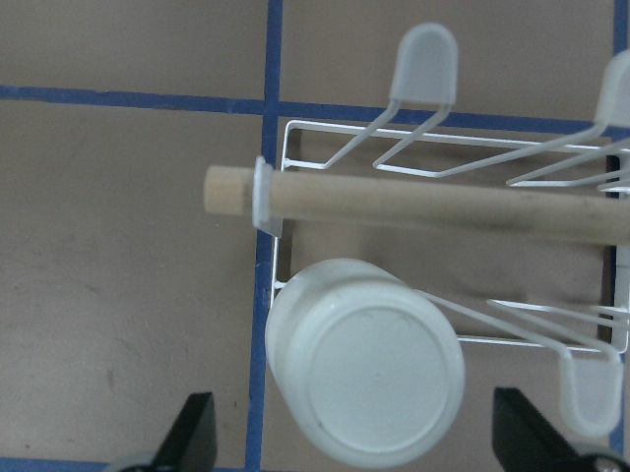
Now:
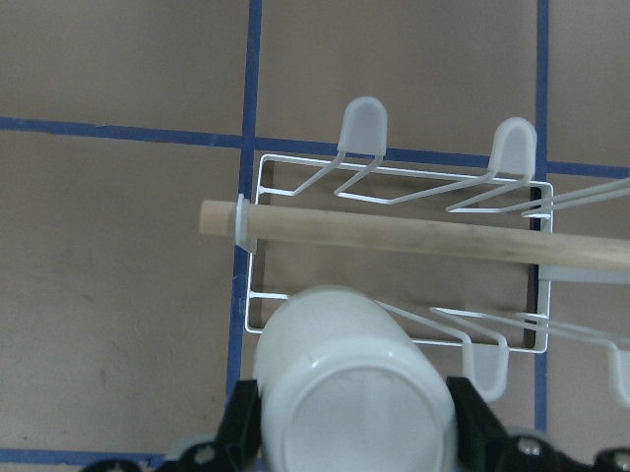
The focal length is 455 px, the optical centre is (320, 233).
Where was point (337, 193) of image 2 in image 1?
[375, 165]
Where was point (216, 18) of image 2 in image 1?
out of view
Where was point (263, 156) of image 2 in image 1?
[288, 123]
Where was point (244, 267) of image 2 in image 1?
[268, 254]
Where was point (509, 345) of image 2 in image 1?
[580, 344]
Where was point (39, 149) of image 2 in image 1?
[35, 121]
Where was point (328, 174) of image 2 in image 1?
[365, 142]
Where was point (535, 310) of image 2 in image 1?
[611, 302]
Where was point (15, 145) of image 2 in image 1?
[8, 116]
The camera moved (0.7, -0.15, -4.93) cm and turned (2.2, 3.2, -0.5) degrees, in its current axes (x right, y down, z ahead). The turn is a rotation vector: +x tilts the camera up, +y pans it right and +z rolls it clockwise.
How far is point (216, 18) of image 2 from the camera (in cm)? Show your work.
In image 1: out of view, so can't triangulate
Depth ≈ 35.2 cm
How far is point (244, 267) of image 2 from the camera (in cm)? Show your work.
In image 1: (268, 254)
Lens distortion: small
Corrected for the turn = (268, 254) rotated by (-2.2, -3.2, 0.5) degrees = (242, 271)
Parallax in y = 271 - 267 = 4 px, too small to triangulate
Depth ≈ 34.0 cm
